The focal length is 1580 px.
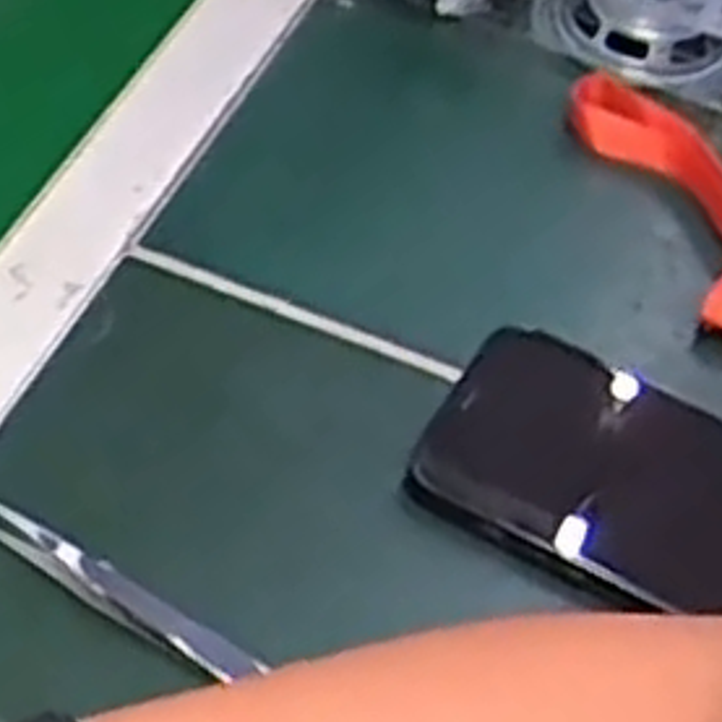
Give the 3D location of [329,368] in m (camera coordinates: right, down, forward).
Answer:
(-0.011, 0.003, 0.545)

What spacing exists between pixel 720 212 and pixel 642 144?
4.0 centimetres

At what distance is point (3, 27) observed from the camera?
26.13 inches

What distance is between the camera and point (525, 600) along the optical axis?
19.28 inches

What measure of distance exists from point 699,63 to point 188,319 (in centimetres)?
23.1

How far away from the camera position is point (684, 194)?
23.88 inches

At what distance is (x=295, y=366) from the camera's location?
546 millimetres

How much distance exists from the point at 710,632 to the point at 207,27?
36.7 cm

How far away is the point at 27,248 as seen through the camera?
0.562 metres

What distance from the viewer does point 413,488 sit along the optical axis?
50.1cm

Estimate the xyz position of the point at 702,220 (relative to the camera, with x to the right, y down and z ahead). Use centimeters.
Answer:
(12.7, -5.2, 60.5)

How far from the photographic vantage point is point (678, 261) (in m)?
0.609

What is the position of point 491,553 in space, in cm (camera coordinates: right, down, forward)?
(4.0, 6.0, 49.1)

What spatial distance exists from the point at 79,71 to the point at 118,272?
0.170m

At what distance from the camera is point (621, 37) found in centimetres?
64.4

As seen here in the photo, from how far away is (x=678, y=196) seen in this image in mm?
609
